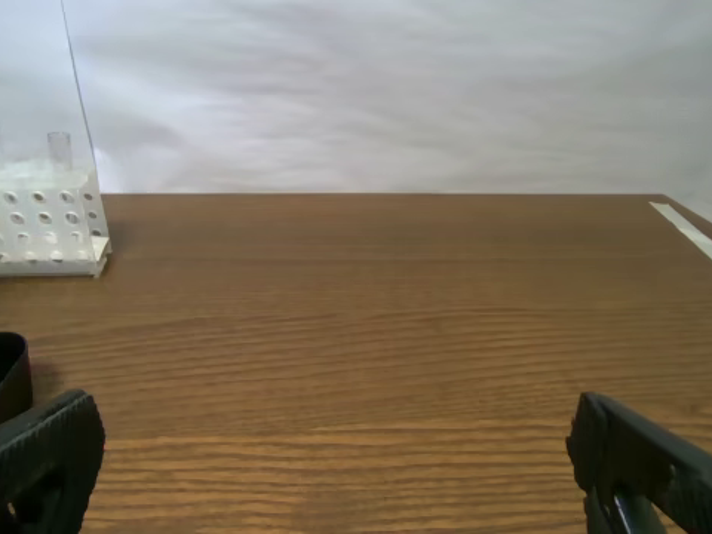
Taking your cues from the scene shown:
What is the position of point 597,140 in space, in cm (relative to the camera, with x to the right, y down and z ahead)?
(32.1, -16.9, 65.9)

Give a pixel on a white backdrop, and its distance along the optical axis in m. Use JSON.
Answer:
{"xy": [383, 89], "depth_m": 0.579}

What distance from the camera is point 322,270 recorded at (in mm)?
475

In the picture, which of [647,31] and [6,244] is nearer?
[6,244]

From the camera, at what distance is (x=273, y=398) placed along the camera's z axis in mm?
331

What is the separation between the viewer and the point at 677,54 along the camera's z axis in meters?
0.611

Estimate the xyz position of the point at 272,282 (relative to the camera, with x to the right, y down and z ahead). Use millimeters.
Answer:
(-79, 15, 453)

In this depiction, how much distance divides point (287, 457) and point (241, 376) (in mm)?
78

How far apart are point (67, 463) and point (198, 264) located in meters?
0.403

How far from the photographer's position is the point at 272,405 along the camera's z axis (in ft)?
1.063

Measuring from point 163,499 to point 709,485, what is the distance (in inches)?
10.56

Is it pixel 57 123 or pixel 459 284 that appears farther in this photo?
pixel 57 123

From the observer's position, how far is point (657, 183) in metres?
0.711

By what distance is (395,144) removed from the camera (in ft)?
2.030

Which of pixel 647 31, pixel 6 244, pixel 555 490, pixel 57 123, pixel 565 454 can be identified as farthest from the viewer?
pixel 647 31

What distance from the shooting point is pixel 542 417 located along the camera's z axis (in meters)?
0.335

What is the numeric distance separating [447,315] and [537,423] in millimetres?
124

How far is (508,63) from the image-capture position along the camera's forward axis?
58.4cm
